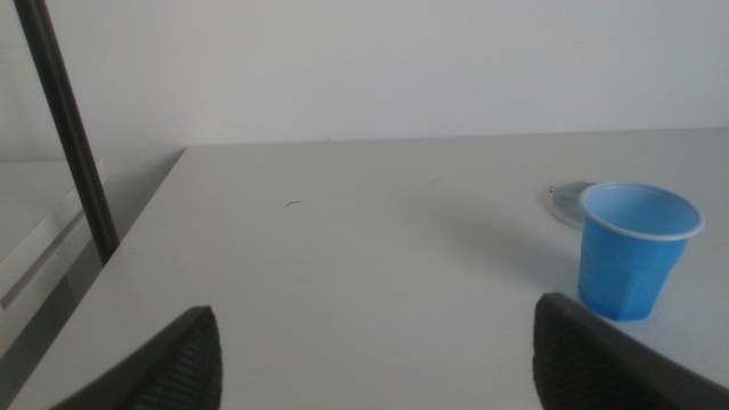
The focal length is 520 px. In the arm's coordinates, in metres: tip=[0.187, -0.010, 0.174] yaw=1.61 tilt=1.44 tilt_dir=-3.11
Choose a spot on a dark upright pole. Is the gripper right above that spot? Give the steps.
Dark upright pole: at (68, 126)
Where the gripper would land: below the picture
Error right in the picture ≈ -0.229 m
Error up in the picture ≈ 0.291 m
Picture right, in the arm's axes = (cos(yaw), sin(yaw)) = (cos(1.61), sin(1.61)) = (-0.039, 0.999)
Picture up, in the arm's axes = (-sin(yaw), cos(yaw)) = (-0.999, -0.039)
Move = error right · picture right + error up · picture up = -0.229 · (-0.039, 0.999) + 0.291 · (-0.999, -0.039) = (-0.282, -0.240) m
Target = tip + move = (0.187, -0.010) + (-0.282, -0.240) = (-0.095, -0.250) m
Distance to move = √((-0.282)² + (-0.240)²) = 0.370 m
Lined up (within 0.02 m)? 0.370 ≥ 0.02, so no
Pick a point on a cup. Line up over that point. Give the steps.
Cup: at (632, 251)
Where the gripper would land: below the picture
Error right in the picture ≈ 0.161 m
Error up in the picture ≈ 0.173 m
Picture right, in the arm's axes = (cos(yaw), sin(yaw)) = (cos(1.61), sin(1.61)) = (-0.039, 0.999)
Picture up, in the arm's axes = (-sin(yaw), cos(yaw)) = (-0.999, -0.039)
Move = error right · picture right + error up · picture up = 0.161 · (-0.039, 0.999) + 0.173 · (-0.999, -0.039) = (-0.179, 0.154) m
Target = tip + move = (0.187, -0.010) + (-0.179, 0.154) = (0.008, 0.144) m
Distance to move = √((-0.179)² + 0.154²) = 0.236 m
Lined up before the move (within 0.02 m)? 0.236 ≥ 0.02, so no
